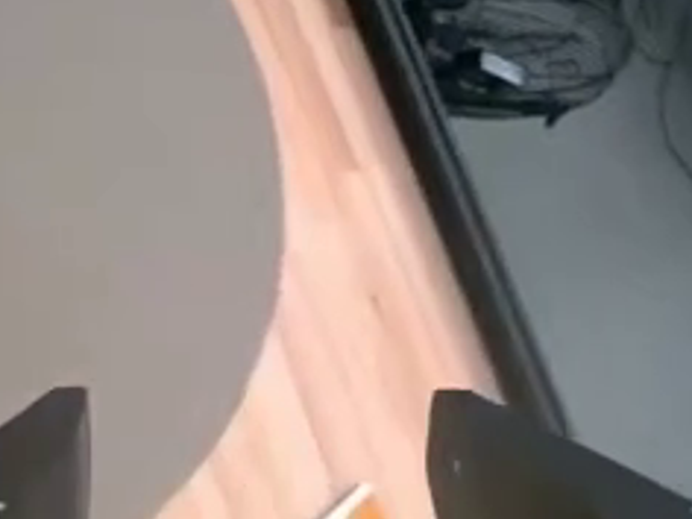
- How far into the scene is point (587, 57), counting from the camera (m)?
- The camera is 1.440 metres from point (587, 57).
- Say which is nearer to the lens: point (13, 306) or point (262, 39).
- I'd say point (13, 306).
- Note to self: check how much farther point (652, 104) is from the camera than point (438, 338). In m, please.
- Point (652, 104) sits 2.103 metres further back.
